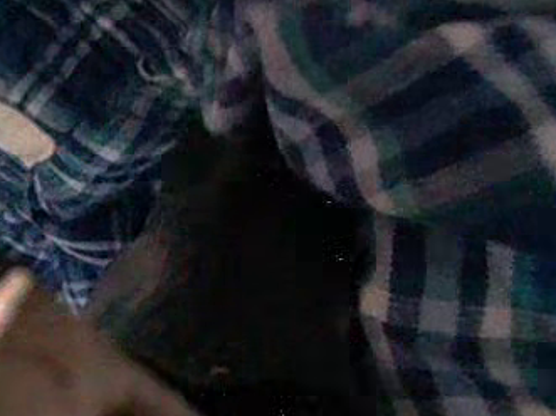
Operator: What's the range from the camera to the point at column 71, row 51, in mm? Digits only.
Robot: 104
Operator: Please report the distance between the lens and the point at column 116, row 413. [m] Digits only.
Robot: 0.052
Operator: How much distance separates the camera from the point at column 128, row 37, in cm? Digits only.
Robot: 10.2
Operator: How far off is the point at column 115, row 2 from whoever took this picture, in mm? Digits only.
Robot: 99
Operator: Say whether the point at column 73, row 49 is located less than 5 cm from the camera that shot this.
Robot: No.
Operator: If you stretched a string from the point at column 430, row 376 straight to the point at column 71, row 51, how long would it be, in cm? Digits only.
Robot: 7.1
